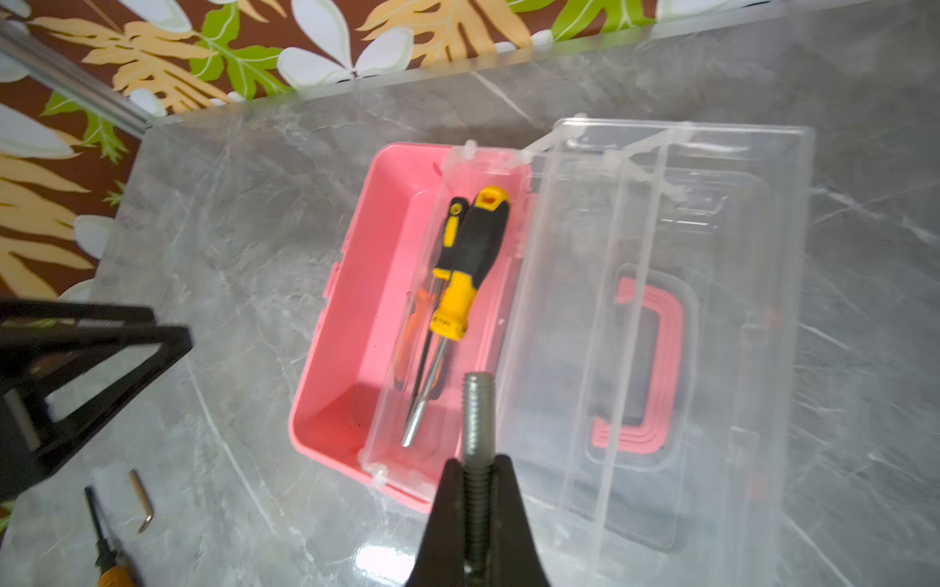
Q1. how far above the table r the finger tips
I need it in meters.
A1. 0.21

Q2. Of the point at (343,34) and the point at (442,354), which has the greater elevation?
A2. point at (442,354)

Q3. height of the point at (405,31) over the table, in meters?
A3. 0.03

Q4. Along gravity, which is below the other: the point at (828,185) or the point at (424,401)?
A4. point at (828,185)

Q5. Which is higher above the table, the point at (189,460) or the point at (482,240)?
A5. point at (482,240)

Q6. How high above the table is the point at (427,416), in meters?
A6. 0.08

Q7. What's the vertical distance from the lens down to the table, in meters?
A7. 0.31

